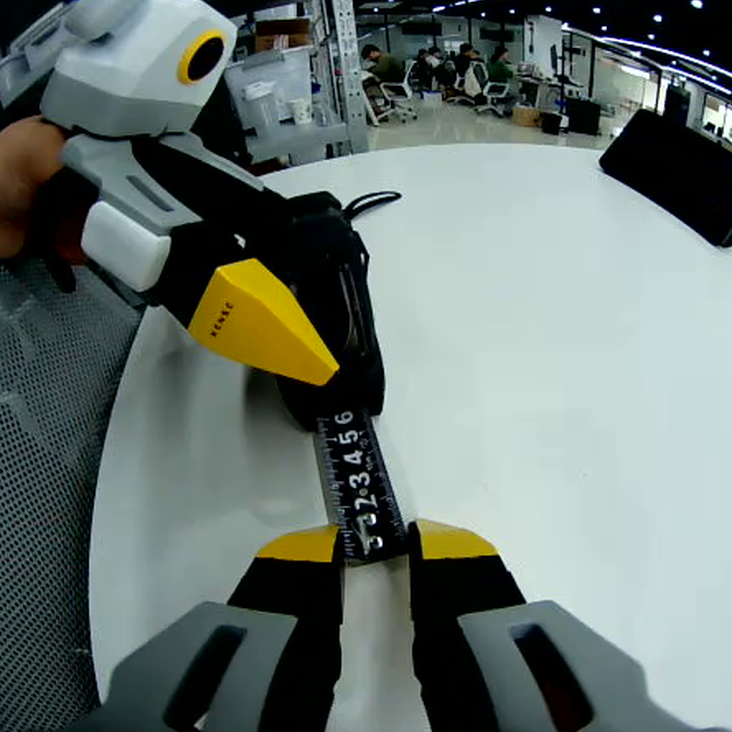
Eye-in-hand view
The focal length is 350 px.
Work out how far the tape measure @ (358, 487) is from the camera's viewpoint.
A. 11.9 centimetres
B. 22.5 centimetres
-> A. 11.9 centimetres
Do you know how wide the tape measure @ (358, 487) is?
A. 2.3 centimetres
B. 1.1 centimetres
C. 4.7 centimetres
-> A. 2.3 centimetres
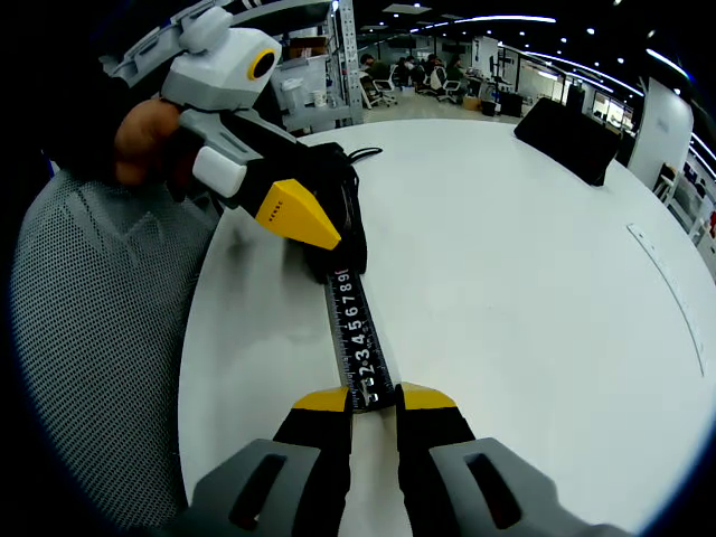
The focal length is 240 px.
Work out how far the black tape measure @ (364, 374) is from the camera's viewpoint.
A. 21.1 centimetres
B. 11.6 centimetres
C. 6.4 centimetres
D. 38.2 centimetres
-> B. 11.6 centimetres
Do you know how wide the black tape measure @ (364, 374) is?
A. 2.3 centimetres
B. 4.8 centimetres
-> A. 2.3 centimetres
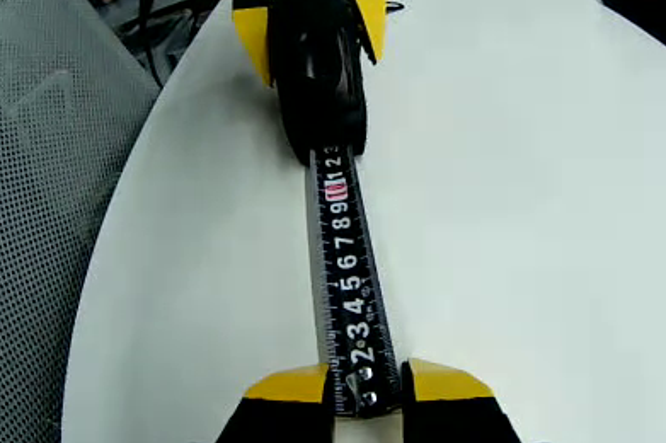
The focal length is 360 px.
Work out how far the tape measure @ (365, 372) is from the camera's viewpoint.
A. 11.3 centimetres
B. 22.5 centimetres
C. 5.7 centimetres
D. 44.6 centimetres
-> A. 11.3 centimetres
